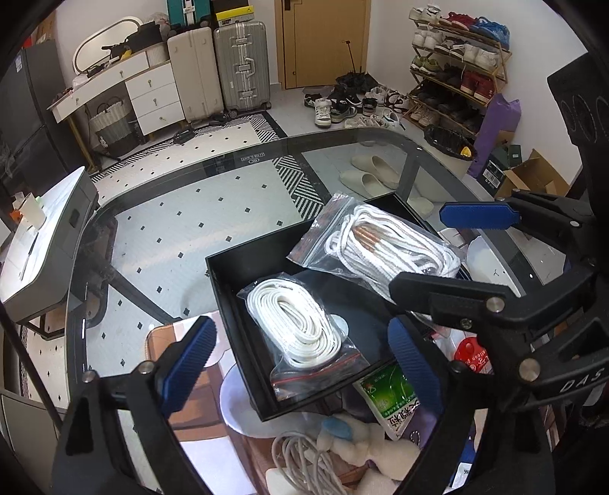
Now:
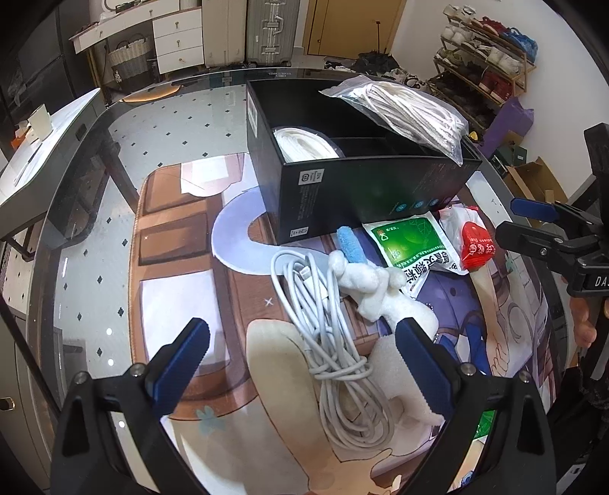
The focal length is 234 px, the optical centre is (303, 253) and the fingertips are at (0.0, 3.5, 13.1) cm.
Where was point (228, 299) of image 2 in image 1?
[247, 457]
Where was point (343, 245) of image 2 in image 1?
[328, 429]
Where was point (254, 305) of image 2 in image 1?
[268, 459]
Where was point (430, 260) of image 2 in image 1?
[415, 405]
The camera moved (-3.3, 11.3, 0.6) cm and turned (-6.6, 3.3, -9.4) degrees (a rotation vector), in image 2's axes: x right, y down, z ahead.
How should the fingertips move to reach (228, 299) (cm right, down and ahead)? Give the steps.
Same point in image 1: (247, 457)
Lens distortion: too large to triangulate
Depth ≈ 14.3 cm
Right of the camera ≈ -4.8 cm
Down from the camera ≈ 3.0 cm
From the fingertips = (right, down, depth) - fingertips = (-4.8, 3.0, 14.3) - (0.0, 3.5, 13.1) = (-4.8, -0.5, 1.2) cm
Would the fingertips close on that exact spot? maybe
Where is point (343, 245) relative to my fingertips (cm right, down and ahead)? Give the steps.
Same point in image 1: (328, 429)
Lens distortion: too large to triangulate
Depth ≈ 13.5 cm
Right of the camera = (x - centre x) * depth / focal length = (343 - 303) * 13.5 / 234 = 2.3 cm
Down from the camera = (y - centre y) * depth / focal length = (245 - 253) * 13.5 / 234 = -0.5 cm
From the fingertips = (right, down, depth) - fingertips = (2.3, -0.5, 13.5) - (0.0, 3.5, 13.1) = (2.3, -4.0, 0.4) cm
Would the fingertips close on that exact spot? no
